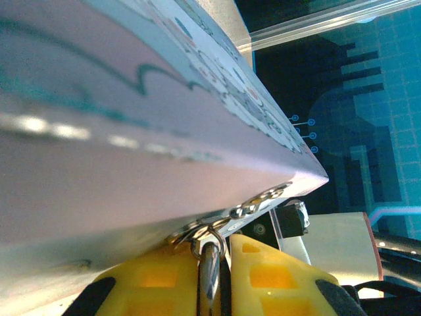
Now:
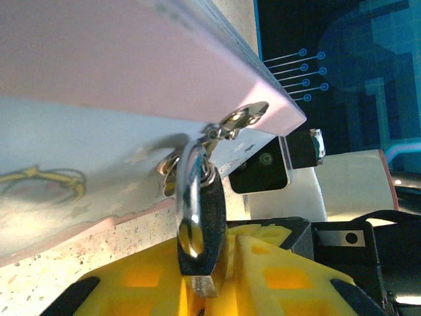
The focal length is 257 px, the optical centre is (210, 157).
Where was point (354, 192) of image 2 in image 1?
[341, 251]
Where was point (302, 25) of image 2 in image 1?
[295, 95]
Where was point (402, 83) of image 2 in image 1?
[382, 152]
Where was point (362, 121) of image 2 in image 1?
[349, 183]
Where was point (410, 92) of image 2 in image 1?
[390, 160]
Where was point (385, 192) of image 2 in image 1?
[369, 253]
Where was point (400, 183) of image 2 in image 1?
[384, 245]
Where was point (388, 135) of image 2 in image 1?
[372, 197]
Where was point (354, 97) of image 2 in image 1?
[341, 160]
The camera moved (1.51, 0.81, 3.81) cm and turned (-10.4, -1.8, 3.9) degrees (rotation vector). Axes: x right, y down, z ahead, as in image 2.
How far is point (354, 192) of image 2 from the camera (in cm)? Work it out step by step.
In image 1: (341, 251)
Lens distortion: small
With the camera's turn undone = (341, 251) rotated by (10.4, 1.8, -3.9) degrees = (350, 193)
Shift in x = 350 − 354 = -4 px, too small to triangulate
Depth by eye ≈ 34.6 cm
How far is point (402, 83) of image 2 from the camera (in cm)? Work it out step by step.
In image 1: (382, 152)
Lens distortion: small
With the camera's turn undone = (382, 152) rotated by (10.4, 1.8, -3.9) degrees = (396, 91)
Shift in y = 91 − 83 = 8 px, too small to triangulate
Depth by eye ≈ 52.4 cm
